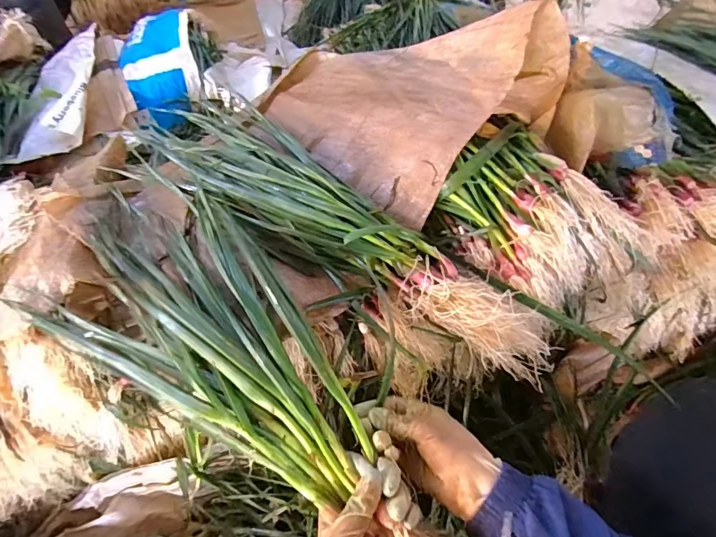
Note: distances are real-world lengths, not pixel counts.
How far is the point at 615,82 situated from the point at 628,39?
0.55 meters

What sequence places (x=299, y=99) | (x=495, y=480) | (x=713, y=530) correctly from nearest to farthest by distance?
(x=495, y=480), (x=713, y=530), (x=299, y=99)

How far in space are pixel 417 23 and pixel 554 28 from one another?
2.486 feet

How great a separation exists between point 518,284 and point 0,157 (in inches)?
46.76

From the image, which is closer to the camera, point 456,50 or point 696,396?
point 696,396

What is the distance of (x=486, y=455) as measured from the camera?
376 mm

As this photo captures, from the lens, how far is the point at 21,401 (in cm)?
58.7

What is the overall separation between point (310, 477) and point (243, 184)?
0.42 m

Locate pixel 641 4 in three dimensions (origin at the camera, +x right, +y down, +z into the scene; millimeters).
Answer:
(773, -719, 1177)

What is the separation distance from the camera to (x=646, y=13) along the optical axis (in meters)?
1.17

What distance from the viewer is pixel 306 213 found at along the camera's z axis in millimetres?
585

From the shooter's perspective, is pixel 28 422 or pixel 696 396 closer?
pixel 696 396

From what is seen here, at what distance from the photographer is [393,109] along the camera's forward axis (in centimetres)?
65.8

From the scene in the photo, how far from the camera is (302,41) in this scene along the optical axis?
75.35 inches

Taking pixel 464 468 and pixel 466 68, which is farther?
pixel 466 68

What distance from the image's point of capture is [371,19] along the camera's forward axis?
1405 millimetres

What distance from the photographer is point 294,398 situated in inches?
16.46

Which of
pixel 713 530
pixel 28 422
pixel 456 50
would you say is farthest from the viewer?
pixel 456 50

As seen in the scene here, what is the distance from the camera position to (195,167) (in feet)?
2.27

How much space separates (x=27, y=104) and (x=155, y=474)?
39.23 inches

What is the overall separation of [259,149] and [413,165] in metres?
0.26

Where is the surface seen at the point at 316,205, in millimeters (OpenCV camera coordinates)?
(-56, -85, 585)

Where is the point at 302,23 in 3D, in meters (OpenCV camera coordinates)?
(-0.245, -1.083, 1.914)
